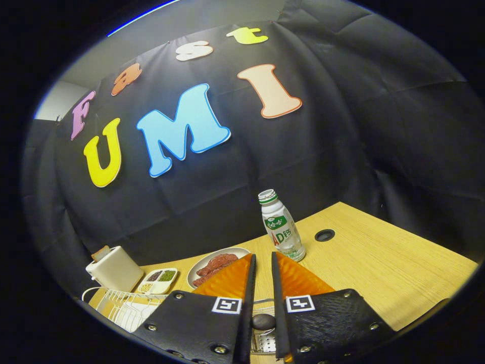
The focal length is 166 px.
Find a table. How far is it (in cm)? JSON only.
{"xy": [380, 268], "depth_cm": 21.5}
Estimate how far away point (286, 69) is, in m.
0.517
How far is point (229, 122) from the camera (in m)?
0.533
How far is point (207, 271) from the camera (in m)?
0.380
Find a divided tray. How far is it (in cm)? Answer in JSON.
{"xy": [158, 280], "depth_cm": 37.9}
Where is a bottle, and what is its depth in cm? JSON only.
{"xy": [282, 226], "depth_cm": 33.1}
